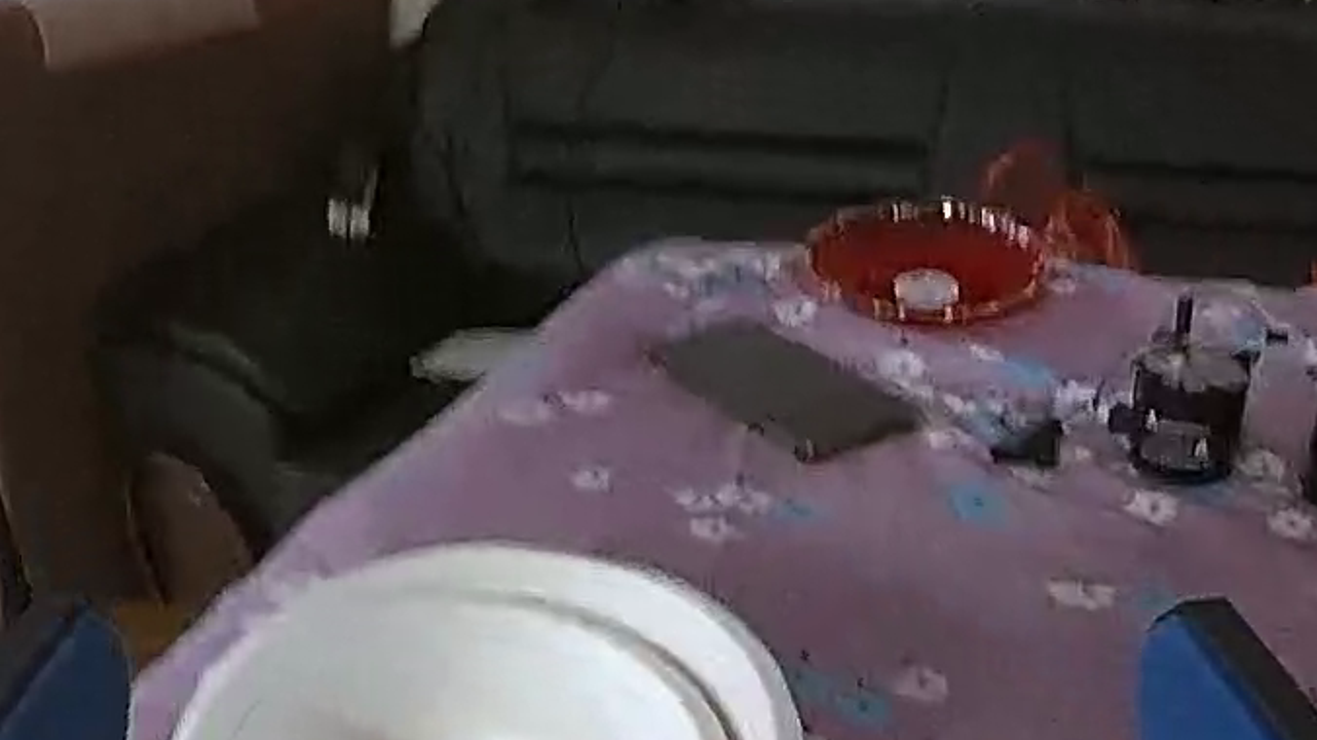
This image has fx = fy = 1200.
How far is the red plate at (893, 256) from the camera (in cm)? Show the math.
Real size: about 15.9 cm
Edges: (811, 263), (1045, 263)
Size in the image = 1045 - 811 = 234 px
Distance from the camera = focal length * real size / size in the image = 1200 * 15.9 / 234 = 81.5 cm
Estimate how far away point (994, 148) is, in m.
1.59
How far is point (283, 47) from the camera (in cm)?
174.5
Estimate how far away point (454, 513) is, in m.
0.53
